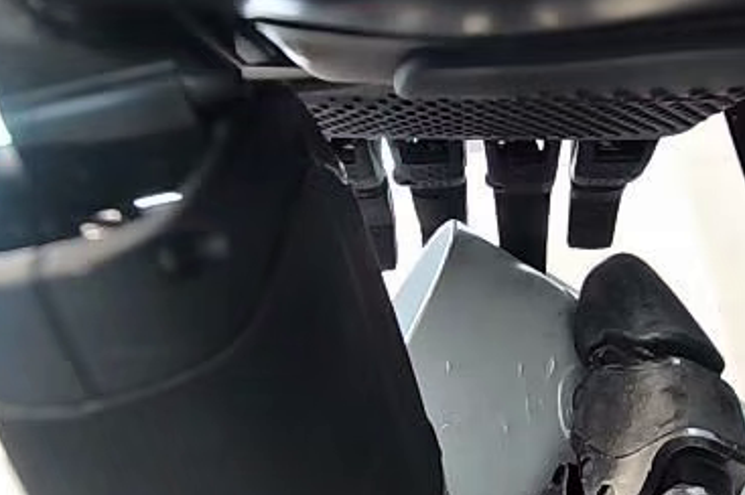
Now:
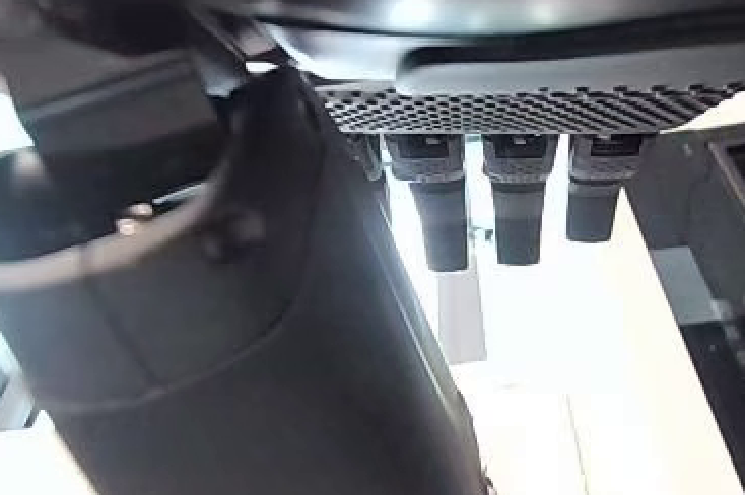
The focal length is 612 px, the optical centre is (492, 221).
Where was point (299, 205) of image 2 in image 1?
on the gripper
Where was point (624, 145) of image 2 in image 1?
on the gripper
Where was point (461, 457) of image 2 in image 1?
on the gripper
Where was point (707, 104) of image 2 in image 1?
on the gripper
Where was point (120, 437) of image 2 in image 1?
on the gripper
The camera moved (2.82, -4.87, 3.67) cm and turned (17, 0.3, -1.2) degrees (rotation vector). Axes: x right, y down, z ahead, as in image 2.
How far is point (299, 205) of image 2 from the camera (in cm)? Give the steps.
In image 1: it moves with the camera, so can't triangulate
Estimated depth ~ 5.6 cm
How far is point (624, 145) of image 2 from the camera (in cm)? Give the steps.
In image 1: it moves with the camera, so can't triangulate
Estimated depth ~ 14.5 cm
